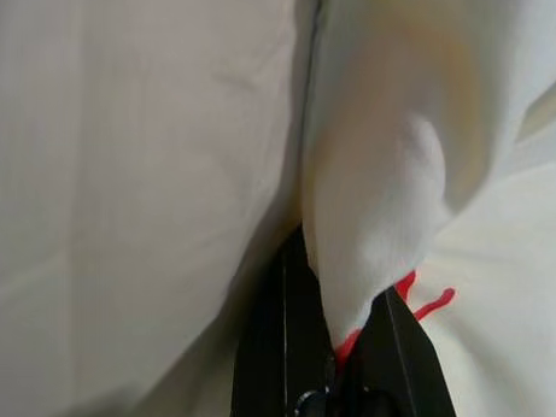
1. The spot at column 314, row 327 to the spot at column 303, row 37, how far?
[a] 4.2cm [b] 16.7cm [c] 8.4cm [d] 2.1cm
[a]
2. Estimate the true distance between the spot at column 240, row 17 and the spot at column 431, row 198.
[a] 3.7cm [b] 2.2cm
[a]
3. Using depth, how far is the spot at column 446, row 301 from the spot at column 165, row 412?
[a] 10.7cm [b] 6.6cm
[b]
4. I need to know: is the spot at column 431, row 198 nearer the camera than the spot at column 446, row 301 is?
[a] No [b] Yes
[b]
5. From where this photo was taken, how far away is the spot at column 165, row 412?
[a] 8.2cm [b] 16.6cm
[a]
